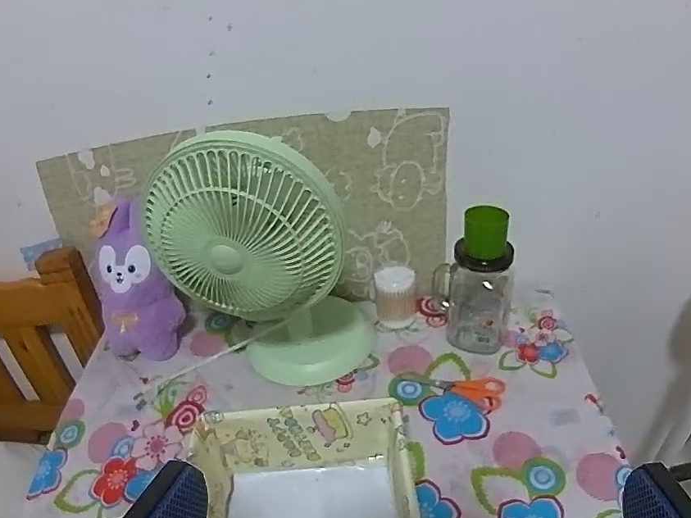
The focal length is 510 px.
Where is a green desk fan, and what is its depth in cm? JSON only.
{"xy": [241, 219], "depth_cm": 42.5}
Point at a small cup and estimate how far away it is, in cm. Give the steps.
Position in the image: (396, 282)
Edges: (394, 265), (394, 329)
Apparent size = 329 - 265 = 64 px
Actual size ~ 9.1 cm
Distance = focal length * actual size / apparent size = 510 * 9.1 / 64 = 72.5 cm
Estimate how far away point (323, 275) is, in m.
0.497
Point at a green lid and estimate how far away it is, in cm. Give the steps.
Position in the image: (487, 222)
Edges: (486, 205), (486, 260)
Apparent size = 260 - 205 = 55 px
Actual size ~ 6.4 cm
Distance = focal length * actual size / apparent size = 510 * 6.4 / 55 = 59.3 cm
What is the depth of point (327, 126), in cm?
60.2
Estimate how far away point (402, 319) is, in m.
0.704
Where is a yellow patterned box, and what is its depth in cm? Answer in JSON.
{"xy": [350, 448], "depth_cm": 49.0}
